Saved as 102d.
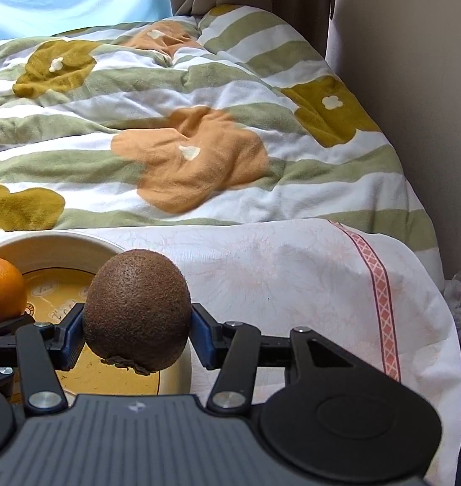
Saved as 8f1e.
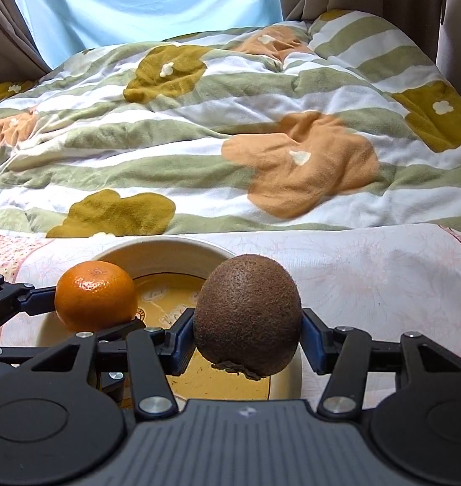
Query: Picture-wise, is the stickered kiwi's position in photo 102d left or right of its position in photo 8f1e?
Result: left
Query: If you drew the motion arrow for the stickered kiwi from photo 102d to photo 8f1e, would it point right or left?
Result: right
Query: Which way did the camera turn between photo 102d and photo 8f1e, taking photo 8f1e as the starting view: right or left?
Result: right
